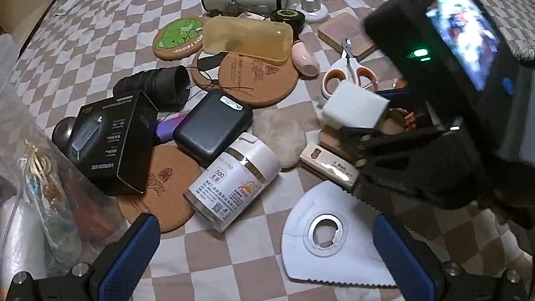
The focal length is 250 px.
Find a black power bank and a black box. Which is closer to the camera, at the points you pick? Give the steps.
Black power bank: pixel (211, 126), depth ≈ 25.3 cm
Black box: pixel (110, 140), depth ≈ 21.2 cm
Comparison: 21.2 < 25.3
Closer to the camera: black box
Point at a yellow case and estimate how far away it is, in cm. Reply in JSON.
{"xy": [246, 40], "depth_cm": 29.6}
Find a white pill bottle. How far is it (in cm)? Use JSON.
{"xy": [231, 183], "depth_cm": 19.8}
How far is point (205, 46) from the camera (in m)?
0.316
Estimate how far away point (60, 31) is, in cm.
41.0
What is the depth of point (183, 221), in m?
0.222
